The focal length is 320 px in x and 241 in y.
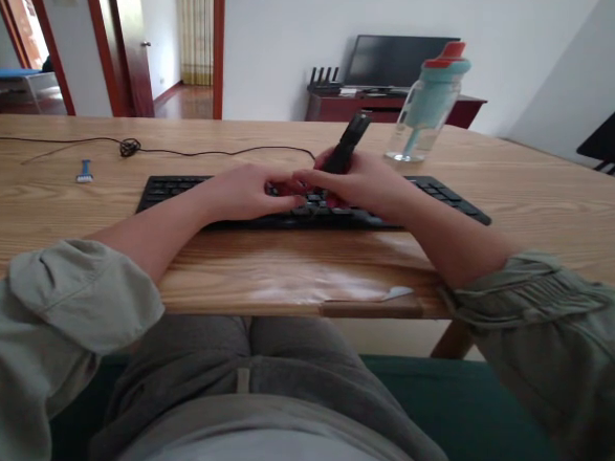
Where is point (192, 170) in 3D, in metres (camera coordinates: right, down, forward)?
(-0.188, -0.130, 0.493)

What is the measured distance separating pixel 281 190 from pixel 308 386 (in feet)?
1.045

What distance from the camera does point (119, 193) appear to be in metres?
0.398

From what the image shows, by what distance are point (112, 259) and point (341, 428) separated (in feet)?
1.038

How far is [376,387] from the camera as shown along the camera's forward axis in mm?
493

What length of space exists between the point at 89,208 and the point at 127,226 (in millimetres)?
169

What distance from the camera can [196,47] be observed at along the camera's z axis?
4.776 meters

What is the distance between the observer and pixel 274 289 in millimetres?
295

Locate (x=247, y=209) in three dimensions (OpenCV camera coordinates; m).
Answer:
(-0.059, -0.027, 0.308)

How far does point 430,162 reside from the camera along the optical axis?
66.3cm

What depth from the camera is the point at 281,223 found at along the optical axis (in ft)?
1.278

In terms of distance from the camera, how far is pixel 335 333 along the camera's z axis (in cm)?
58.6

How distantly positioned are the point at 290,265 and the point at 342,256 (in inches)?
2.36

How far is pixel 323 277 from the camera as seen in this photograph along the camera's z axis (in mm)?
321

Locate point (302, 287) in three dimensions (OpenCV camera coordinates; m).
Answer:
(-0.008, 0.066, 0.302)

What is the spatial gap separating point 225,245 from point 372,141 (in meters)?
0.505

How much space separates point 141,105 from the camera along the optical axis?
2.496 m
